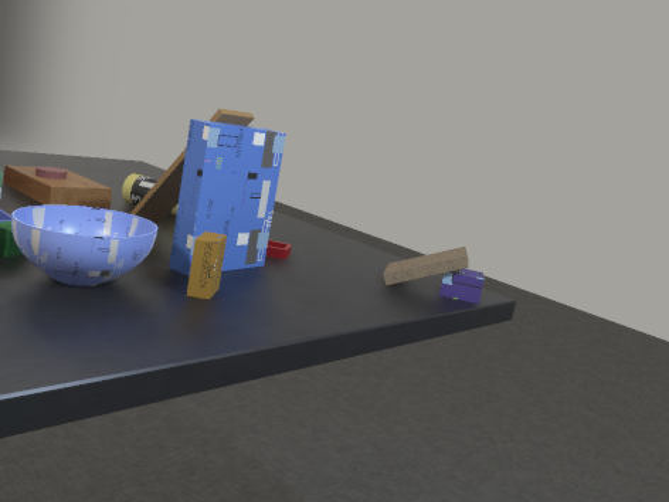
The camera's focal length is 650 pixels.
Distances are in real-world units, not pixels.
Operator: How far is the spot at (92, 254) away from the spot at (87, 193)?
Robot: About 408 mm
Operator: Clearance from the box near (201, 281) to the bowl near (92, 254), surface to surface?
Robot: About 39 mm
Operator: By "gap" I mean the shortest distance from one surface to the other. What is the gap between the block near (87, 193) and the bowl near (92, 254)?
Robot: About 262 mm
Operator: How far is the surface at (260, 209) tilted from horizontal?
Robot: About 90°
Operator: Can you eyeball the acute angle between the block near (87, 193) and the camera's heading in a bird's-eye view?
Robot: About 49°
